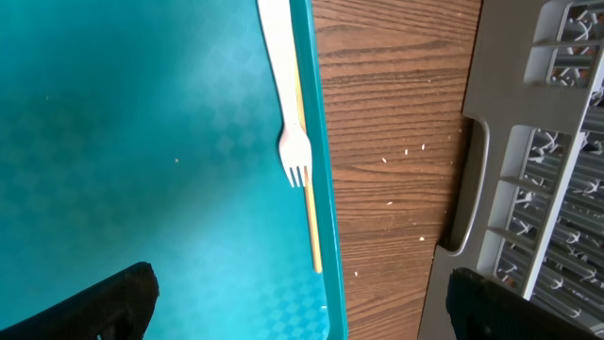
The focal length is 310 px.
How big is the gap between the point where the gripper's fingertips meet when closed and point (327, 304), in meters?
0.261

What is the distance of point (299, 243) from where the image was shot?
0.292m

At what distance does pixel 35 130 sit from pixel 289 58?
176mm

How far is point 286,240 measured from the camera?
0.286 metres

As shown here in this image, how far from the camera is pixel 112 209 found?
0.749ft

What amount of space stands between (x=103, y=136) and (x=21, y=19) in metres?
0.077

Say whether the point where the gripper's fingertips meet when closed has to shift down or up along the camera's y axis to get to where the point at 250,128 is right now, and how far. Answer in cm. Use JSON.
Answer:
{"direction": "up", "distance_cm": 6.7}

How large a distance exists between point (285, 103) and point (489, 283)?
0.190 meters

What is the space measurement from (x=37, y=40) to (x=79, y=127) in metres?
0.055

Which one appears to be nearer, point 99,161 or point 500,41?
point 99,161

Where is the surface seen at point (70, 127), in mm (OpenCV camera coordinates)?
(-156, -29, 203)

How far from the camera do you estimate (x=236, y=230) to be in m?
0.267

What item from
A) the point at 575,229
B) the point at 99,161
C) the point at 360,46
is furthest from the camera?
the point at 575,229

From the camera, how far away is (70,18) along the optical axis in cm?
18.6

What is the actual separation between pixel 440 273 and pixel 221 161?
286 millimetres

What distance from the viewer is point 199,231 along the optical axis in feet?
0.840

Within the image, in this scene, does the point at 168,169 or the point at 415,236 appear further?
the point at 415,236

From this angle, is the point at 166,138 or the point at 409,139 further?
the point at 409,139

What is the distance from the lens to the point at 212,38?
0.703ft

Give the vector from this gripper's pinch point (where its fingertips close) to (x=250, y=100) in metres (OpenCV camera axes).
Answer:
(-0.040, -0.088, 0.140)

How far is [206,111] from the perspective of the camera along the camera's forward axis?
22.8 centimetres

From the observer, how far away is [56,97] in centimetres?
19.6

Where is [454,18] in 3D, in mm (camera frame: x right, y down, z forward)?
(136, -138, 275)

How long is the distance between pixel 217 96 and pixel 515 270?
30.9 cm

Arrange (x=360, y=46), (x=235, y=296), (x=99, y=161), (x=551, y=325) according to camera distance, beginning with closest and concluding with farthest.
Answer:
(x=551, y=325) < (x=99, y=161) < (x=360, y=46) < (x=235, y=296)

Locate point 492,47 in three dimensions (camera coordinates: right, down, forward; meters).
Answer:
(0.170, -0.111, 0.274)

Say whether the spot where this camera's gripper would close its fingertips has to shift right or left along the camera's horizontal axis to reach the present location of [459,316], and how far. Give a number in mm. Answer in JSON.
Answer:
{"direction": "right", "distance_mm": 47}
